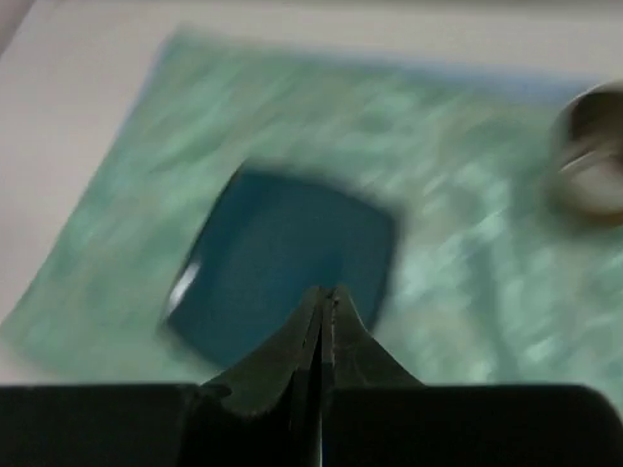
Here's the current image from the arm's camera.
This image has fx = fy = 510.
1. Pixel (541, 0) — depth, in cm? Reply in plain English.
43.3 cm from the camera.
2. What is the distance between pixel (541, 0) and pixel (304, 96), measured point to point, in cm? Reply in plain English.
23.0 cm or so.
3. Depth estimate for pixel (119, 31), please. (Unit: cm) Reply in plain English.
It's 63.3 cm away.
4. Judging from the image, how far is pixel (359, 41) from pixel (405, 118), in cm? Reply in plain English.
10.8 cm
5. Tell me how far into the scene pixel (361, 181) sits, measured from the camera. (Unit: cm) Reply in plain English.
The camera is 42.8 cm from pixel (361, 181).
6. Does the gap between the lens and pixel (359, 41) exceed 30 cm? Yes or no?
yes
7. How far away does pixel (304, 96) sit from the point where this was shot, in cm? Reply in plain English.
That's 47.7 cm.
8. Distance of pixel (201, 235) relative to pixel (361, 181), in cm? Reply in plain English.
15.4 cm or so.
